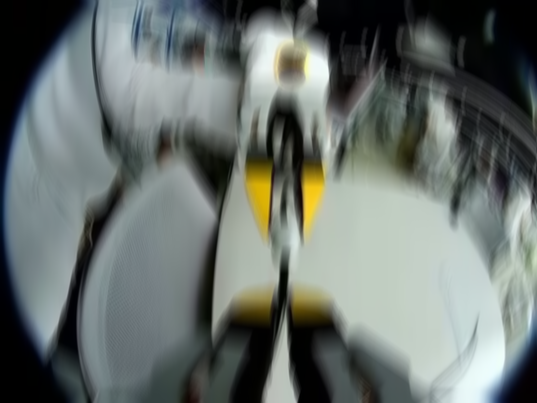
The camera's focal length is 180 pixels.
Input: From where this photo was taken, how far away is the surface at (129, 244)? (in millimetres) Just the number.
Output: 167
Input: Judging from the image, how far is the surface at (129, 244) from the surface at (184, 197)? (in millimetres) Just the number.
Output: 135
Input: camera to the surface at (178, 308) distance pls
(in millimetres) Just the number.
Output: 204
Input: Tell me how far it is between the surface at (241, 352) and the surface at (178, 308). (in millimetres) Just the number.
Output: 228
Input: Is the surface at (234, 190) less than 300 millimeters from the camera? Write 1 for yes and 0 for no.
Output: 0
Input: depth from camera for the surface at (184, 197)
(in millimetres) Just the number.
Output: 282
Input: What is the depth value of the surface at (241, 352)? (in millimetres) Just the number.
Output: 46
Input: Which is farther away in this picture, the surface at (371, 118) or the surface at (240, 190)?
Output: surface at (371, 118)
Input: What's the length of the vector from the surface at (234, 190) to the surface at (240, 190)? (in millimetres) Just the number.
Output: 15
